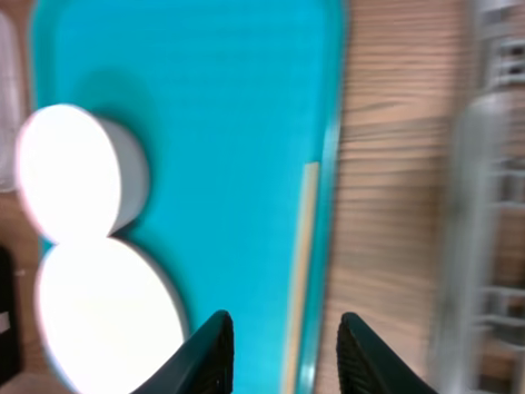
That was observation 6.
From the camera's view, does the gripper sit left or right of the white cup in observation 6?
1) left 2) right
2
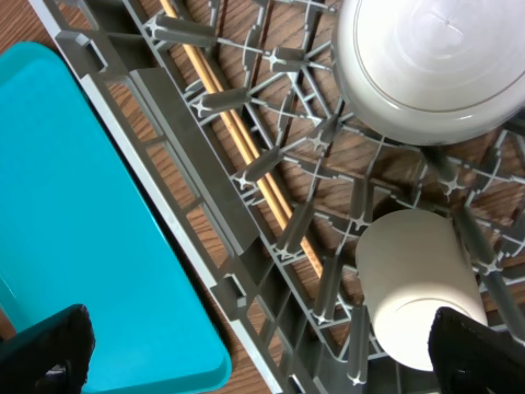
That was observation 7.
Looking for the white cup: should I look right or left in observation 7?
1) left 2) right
2
